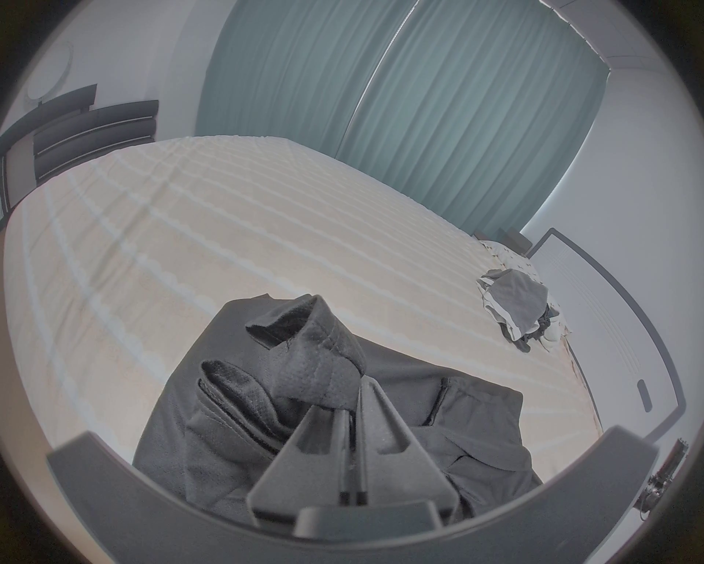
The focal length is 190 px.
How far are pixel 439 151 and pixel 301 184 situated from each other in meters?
1.256

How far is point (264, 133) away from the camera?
1326mm

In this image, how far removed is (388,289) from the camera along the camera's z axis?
31.6 cm

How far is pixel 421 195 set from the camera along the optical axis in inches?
55.69

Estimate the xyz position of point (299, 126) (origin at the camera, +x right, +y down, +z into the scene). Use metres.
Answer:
(-0.425, -1.271, 1.259)

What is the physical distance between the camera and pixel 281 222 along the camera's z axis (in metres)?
0.321

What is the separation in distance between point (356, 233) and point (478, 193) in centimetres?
146.3

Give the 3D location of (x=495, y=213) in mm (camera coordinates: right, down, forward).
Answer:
(1226, -585, 1328)

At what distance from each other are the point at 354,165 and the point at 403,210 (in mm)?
890

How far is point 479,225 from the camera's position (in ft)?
4.680

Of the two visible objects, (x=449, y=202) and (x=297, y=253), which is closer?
(x=297, y=253)

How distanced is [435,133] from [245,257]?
61.45 inches

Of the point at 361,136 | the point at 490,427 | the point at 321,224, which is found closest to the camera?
the point at 490,427

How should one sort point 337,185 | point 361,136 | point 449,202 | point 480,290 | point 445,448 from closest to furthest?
point 445,448
point 480,290
point 337,185
point 361,136
point 449,202

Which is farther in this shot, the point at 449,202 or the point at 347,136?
the point at 449,202

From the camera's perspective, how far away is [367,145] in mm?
1271

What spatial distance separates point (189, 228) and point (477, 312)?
1.931 feet

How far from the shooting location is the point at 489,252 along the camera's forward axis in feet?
3.437

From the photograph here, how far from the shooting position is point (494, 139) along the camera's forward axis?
3.263 feet

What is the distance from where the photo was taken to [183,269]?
17.7 centimetres

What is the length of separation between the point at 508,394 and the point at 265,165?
819 mm

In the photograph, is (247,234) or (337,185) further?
(337,185)

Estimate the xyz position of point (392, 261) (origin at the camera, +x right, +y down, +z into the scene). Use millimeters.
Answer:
(85, -43, 391)
